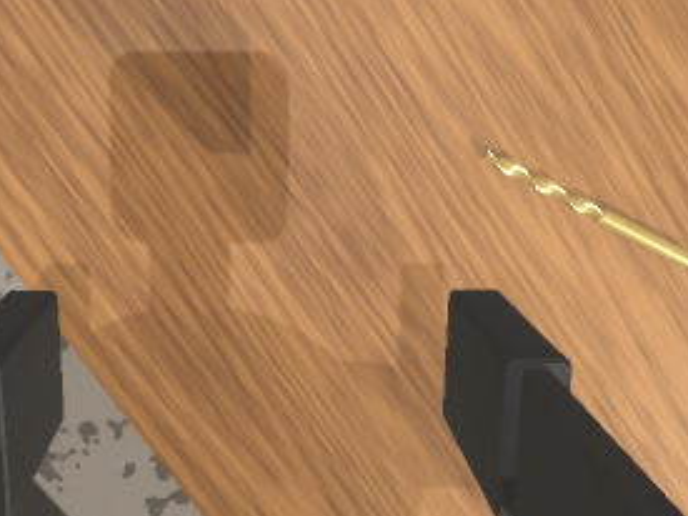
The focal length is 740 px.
Prompt: How far away does the spot at pixel x=223, y=384 sit from the point where this was shot? A rough figure will do.
Response: 7 inches

Prompt: What's the distance from my viewpoint to the spot at pixel x=441, y=226? A rough figure will do.
Response: 7 inches

Prompt: i need the depth for the spot at pixel x=278, y=186
A rough figure will do.
Response: 7 inches

Prompt: Please tell me the depth of the spot at pixel x=609, y=231 as seen from the camera. A rough figure will do.
Response: 7 inches

Prompt: Work out how far the spot at pixel x=108, y=261 is from the camera's viewpoint. A rough figure will do.
Response: 7 inches

Prompt: Looking at this photo, what's the depth of the spot at pixel x=359, y=33? A rough figure will do.
Response: 7 inches

Prompt: Depth to the spot at pixel x=303, y=211, please. A rough figure will do.
Response: 7 inches

